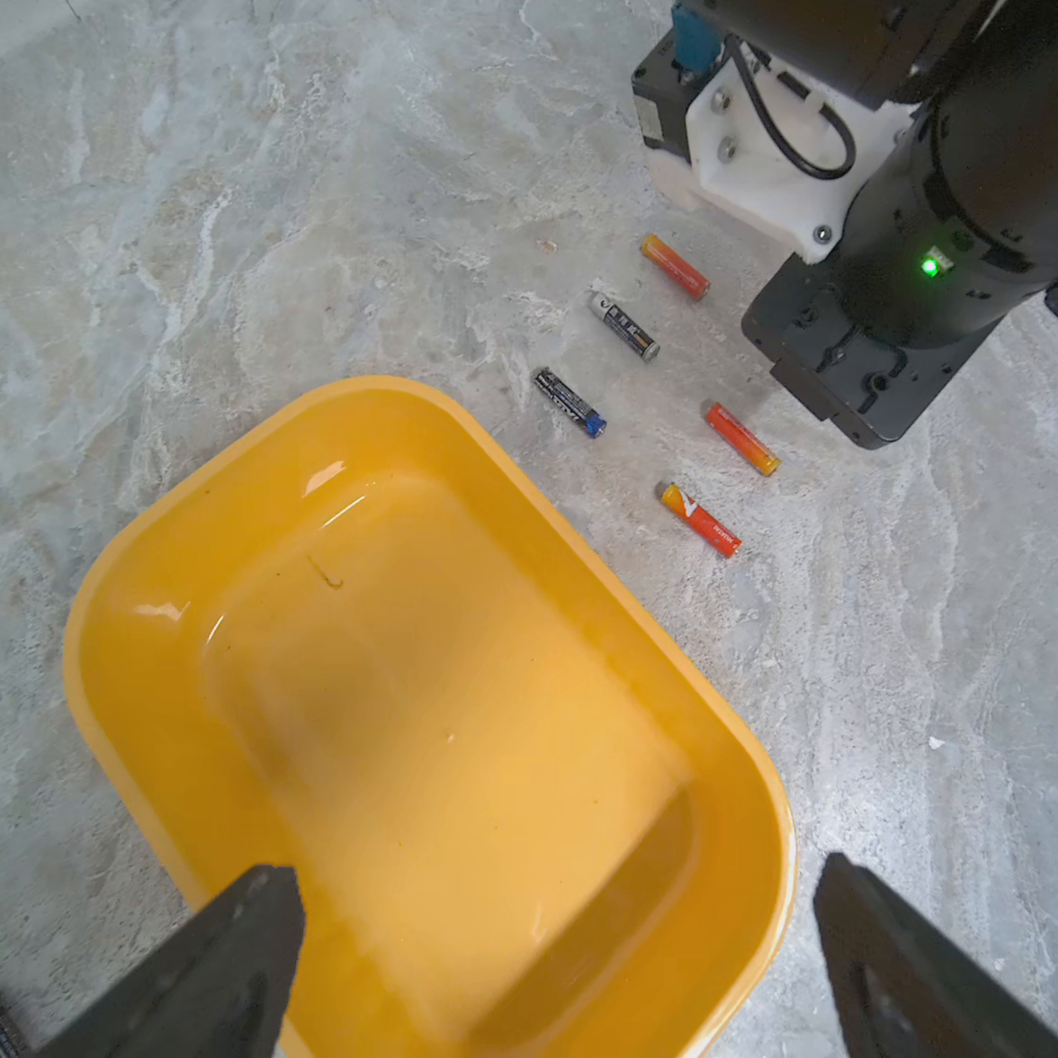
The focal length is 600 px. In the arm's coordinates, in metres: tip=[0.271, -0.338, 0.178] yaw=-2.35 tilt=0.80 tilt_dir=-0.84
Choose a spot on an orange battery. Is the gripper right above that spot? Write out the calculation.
Orange battery: pixel (655, 250)
Where the gripper would land: (545, 804)
Gap right in the picture: about 0.056 m
Gap up in the picture: about 0.254 m
Picture right, in the arm's axes = (cos(yaw), sin(yaw)) = (cos(-2.35), sin(-2.35)) = (-0.703, -0.711)
Picture up, in the arm's axes = (-sin(yaw), cos(yaw)) = (0.711, -0.703)
Move = gap right * picture right + gap up * picture up = 0.056 * (-0.703, -0.711) + 0.254 * (0.711, -0.703) = (0.141, -0.218) m
Goal = tip + move = (0.271, -0.338) + (0.141, -0.218) = (0.412, -0.556) m
Length of the move = sqrt(0.141^2 + (-0.218)^2) = 0.260 m
Lined up (within 0.02 m)? 0.260 >= 0.02, so no
